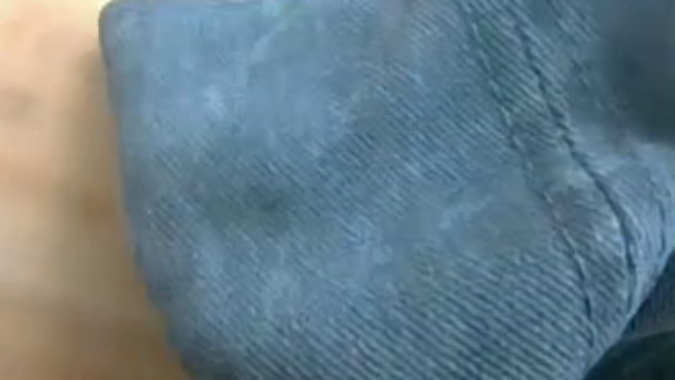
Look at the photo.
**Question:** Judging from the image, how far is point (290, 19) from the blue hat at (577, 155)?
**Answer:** My estimate is 4.3 cm.

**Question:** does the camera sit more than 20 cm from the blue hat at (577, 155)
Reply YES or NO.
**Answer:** NO

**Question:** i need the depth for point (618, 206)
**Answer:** Estimated at 7.8 cm.

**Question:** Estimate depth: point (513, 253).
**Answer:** Depth: 7.9 cm.

